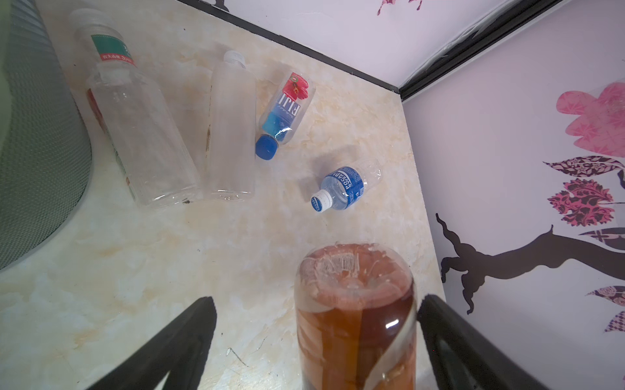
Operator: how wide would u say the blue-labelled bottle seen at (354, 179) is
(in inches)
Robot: 2.3 in
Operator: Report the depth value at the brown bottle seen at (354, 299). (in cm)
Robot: 8.5 cm
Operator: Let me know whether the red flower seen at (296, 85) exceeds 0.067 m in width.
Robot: No
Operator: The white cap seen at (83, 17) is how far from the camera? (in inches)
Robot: 8.7 in
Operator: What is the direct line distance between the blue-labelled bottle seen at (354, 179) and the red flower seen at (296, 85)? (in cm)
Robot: 17.4 cm
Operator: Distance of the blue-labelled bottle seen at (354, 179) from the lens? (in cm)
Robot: 37.1 cm
